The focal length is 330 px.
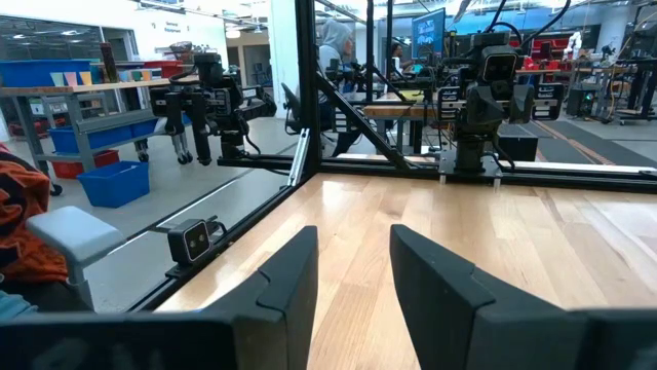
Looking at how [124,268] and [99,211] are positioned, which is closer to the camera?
[124,268]

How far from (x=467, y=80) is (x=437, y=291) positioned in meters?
0.62

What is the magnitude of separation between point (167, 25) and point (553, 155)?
213.94 inches

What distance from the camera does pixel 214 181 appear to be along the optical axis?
3502 millimetres

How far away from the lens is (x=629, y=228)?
1.645 ft

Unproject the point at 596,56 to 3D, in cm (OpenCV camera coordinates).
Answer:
(384.2, -185.0, 469.1)

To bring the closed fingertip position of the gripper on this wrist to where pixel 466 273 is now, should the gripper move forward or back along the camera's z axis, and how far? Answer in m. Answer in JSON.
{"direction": "back", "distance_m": 0.036}

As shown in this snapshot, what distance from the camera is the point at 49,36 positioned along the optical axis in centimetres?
399.4

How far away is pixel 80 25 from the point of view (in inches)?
167.25

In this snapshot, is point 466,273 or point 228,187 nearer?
point 466,273

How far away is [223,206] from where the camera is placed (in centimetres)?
289.4

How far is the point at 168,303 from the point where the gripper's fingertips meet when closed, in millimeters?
356

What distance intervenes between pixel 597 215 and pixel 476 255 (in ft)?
0.90

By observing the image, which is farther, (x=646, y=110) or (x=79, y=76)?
(x=646, y=110)

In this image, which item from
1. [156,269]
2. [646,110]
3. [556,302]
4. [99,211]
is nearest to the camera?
[556,302]

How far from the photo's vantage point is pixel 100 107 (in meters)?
3.35

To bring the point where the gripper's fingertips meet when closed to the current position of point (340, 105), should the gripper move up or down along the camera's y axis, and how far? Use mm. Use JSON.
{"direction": "up", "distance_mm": 209}

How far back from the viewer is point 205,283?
0.42m

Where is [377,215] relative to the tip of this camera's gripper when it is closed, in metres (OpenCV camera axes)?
(0.077, 0.033, 0.477)

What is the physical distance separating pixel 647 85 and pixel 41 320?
6400 mm

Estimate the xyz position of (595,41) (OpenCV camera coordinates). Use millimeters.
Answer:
(3831, -2057, 4697)

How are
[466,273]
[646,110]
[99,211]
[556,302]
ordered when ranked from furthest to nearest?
[646,110] → [99,211] → [556,302] → [466,273]

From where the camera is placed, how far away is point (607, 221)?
0.53 metres

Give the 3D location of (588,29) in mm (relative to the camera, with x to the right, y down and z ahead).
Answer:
(3703, -2217, 4665)

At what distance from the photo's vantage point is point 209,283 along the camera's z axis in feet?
1.37

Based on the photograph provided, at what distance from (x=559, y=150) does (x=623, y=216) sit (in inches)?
136.88

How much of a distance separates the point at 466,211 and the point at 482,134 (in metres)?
0.20
